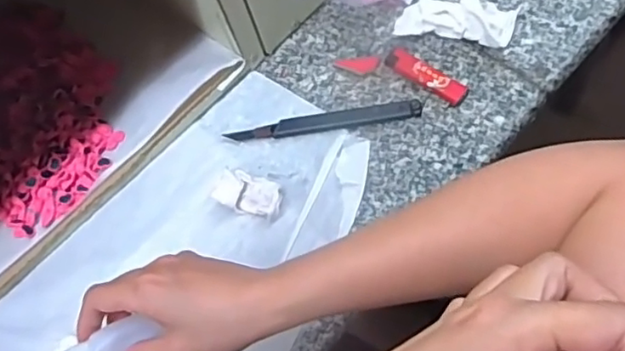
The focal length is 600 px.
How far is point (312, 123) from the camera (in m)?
0.49
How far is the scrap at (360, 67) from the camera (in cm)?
52.1
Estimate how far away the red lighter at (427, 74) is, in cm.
50.3
